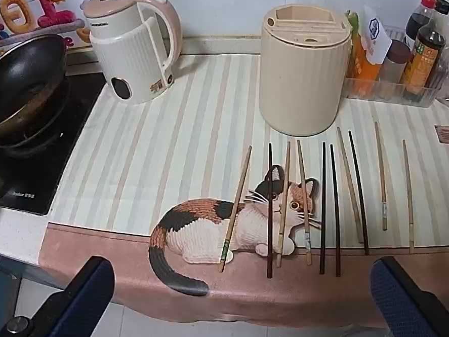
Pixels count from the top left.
The cream utensil holder less wide than 13 inches?
A: Yes
B: No
Answer: A: Yes
When you look at this photo, can you tell me which of the two, the pink kettle or the cream utensil holder, is positioned farther away from the camera that took it?
A: the cream utensil holder
B: the pink kettle
Answer: B: the pink kettle
Distance of the wok from the lens?
A: 81.6 inches
B: 44.2 inches
C: 23.9 inches
Answer: C: 23.9 inches
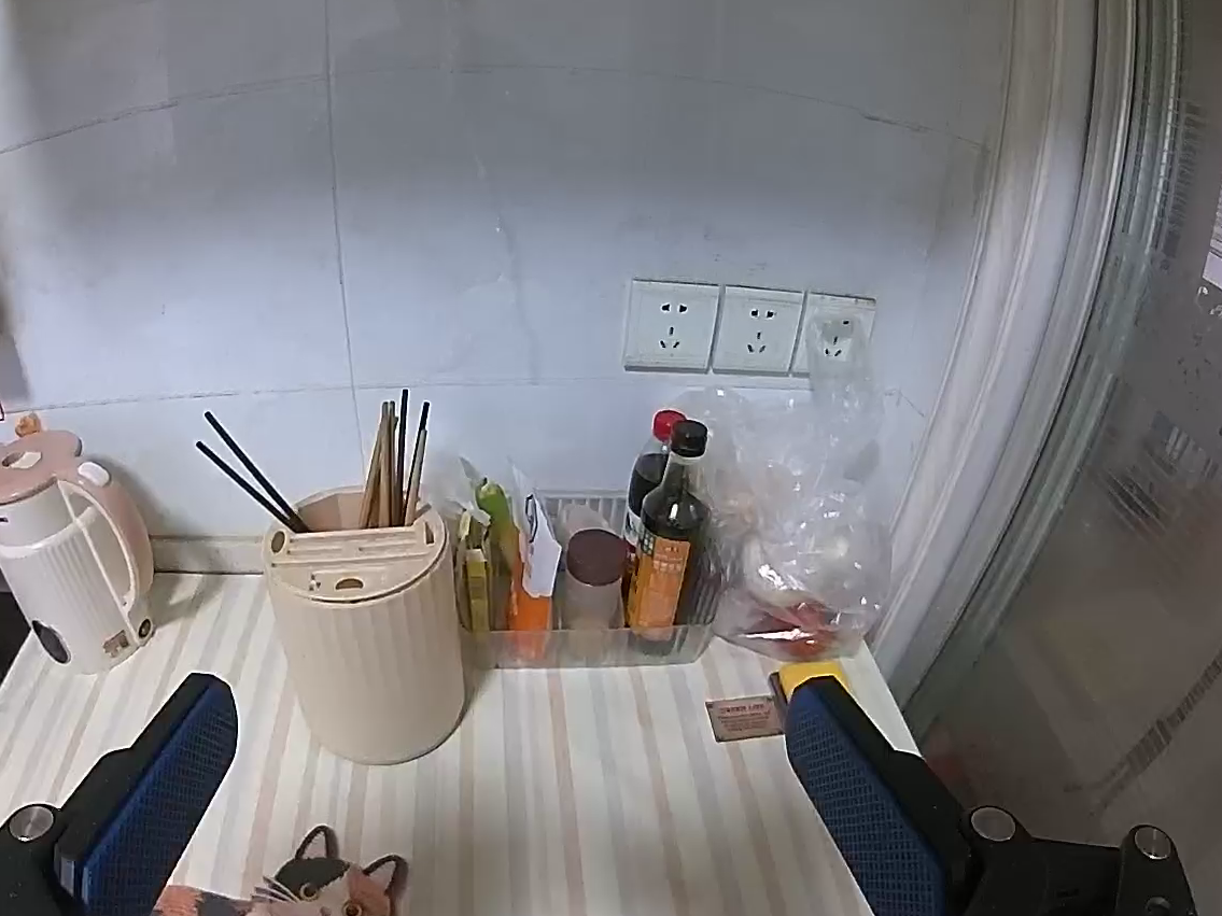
The cream holder less wide than 10 inches?
A: No
B: Yes
Answer: B: Yes
When you look at this photo, can you tell me which of the two, the cream holder or the kettle, is positioned farther away from the camera that took it?
A: the kettle
B: the cream holder
Answer: A: the kettle
Distance of the striped mat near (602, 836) from the lens?
A: 33.8 inches
B: 19.4 inches
Answer: B: 19.4 inches
